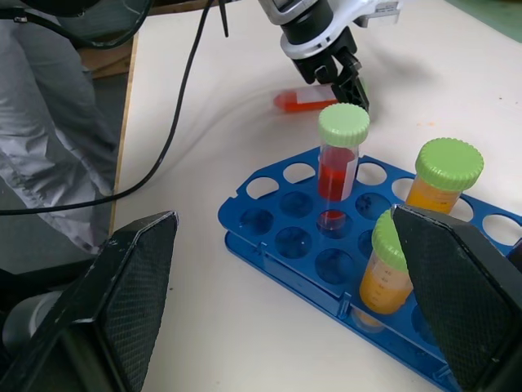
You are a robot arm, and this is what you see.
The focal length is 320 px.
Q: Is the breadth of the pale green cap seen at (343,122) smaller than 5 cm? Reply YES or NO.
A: YES
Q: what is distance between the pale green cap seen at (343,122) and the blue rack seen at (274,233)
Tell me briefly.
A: About 9.6 cm.
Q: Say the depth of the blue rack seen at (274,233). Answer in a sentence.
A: That's 24.8 cm.
